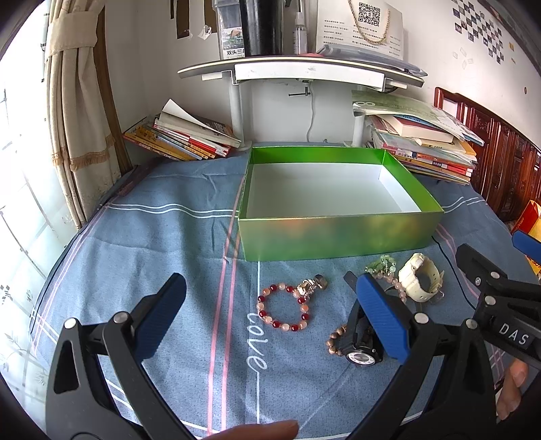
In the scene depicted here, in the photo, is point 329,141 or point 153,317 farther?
point 329,141

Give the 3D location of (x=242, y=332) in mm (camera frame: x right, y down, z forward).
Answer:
(-29, 123, 193)

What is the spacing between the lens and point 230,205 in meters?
0.36

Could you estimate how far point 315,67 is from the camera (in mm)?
258

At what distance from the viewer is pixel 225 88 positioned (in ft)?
1.72

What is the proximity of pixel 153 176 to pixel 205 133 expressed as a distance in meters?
0.17

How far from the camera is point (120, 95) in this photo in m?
0.39

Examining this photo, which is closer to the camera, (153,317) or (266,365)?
(153,317)

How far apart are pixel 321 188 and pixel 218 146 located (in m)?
0.28

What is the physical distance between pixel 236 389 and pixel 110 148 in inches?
20.74

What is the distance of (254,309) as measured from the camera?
0.704 ft

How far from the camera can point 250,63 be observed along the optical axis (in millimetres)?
259

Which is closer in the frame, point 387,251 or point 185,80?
point 387,251

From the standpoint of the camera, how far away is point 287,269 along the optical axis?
255mm

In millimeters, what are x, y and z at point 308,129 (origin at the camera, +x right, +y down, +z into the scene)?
(121, -268, 608)

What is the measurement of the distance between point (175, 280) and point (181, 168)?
0.45 metres

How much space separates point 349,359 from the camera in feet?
0.49

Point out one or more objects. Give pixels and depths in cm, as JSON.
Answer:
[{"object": "counter", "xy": [162, 244], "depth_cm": 29.3}, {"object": "black watch", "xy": [363, 344], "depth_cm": 14.1}, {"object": "metal charm", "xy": [305, 288], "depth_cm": 22.0}]
